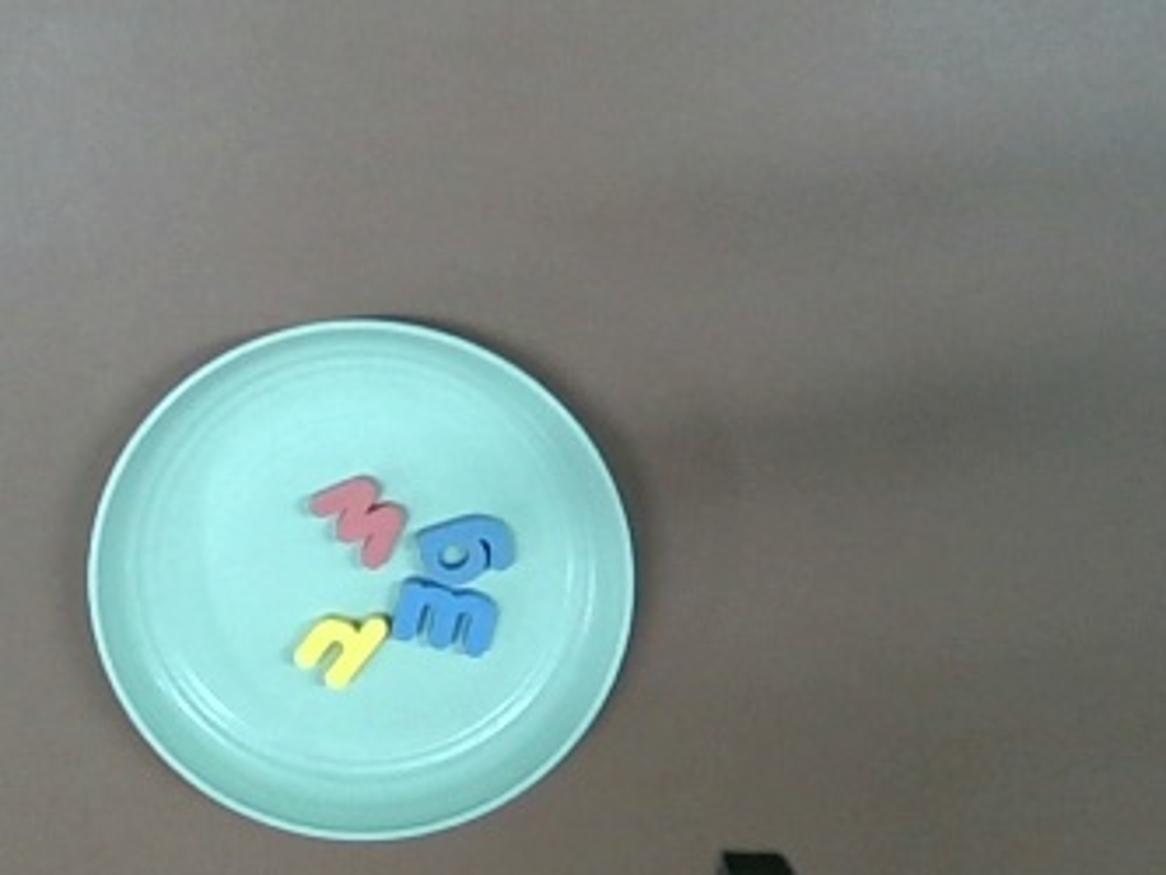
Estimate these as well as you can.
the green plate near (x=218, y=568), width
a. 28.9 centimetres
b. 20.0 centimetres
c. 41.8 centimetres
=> b
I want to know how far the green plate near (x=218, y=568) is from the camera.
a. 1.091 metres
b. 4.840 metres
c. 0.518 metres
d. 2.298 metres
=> c
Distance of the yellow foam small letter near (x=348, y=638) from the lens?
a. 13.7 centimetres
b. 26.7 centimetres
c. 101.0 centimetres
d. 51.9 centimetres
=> d
